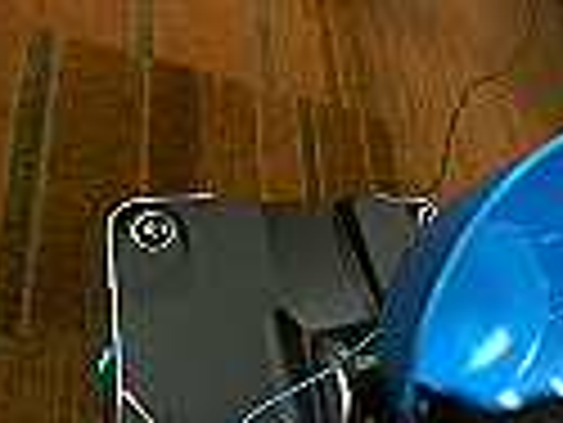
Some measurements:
Query: Estimate the real-world distance between the point at (326,222) and the point at (168,119).
[A] 990 millimeters
[B] 454 millimeters
[C] 2159 millimeters
[D] 208 millimeters
Result: [B] 454 millimeters
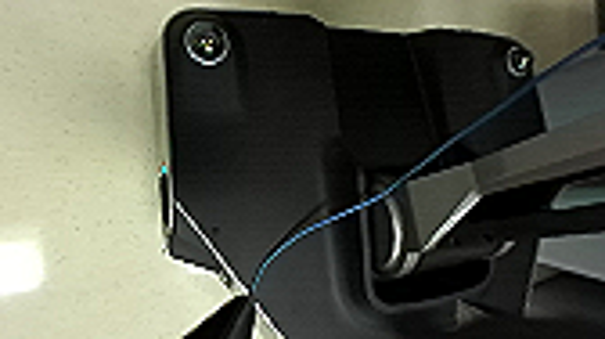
Query: Estimate the real-world distance between the point at (405,37) and the point at (397,250).
[A] 218 millimeters
[B] 395 millimeters
[C] 1297 millimeters
[D] 716 millimeters
Result: [B] 395 millimeters
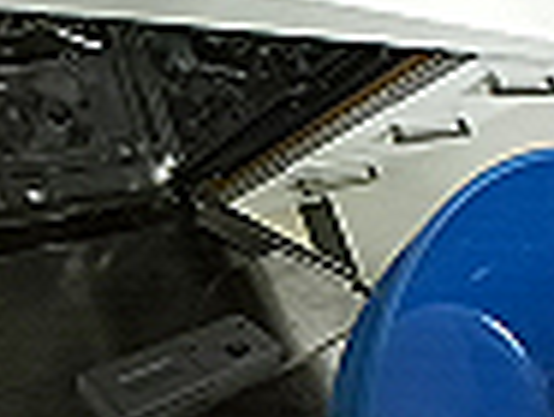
Query: Estimate the real-world distance between the point at (122,414) and the point at (515,324).
[A] 196 millimeters
[B] 112 millimeters
[C] 604 millimeters
[D] 345 millimeters
Result: [D] 345 millimeters
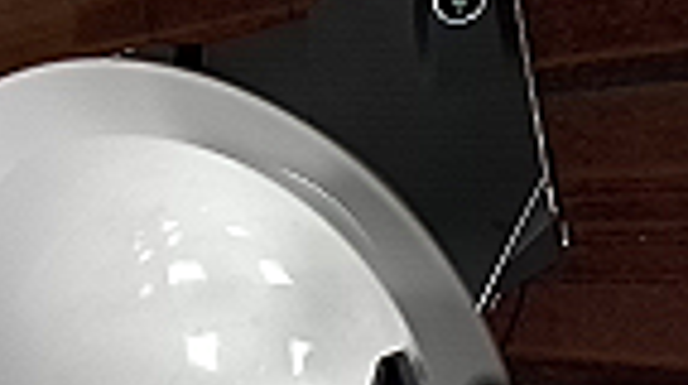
Query: Estimate the real-world distance between the point at (613,334) and the point at (146,69).
[A] 1082 millimeters
[B] 673 millimeters
Result: [B] 673 millimeters
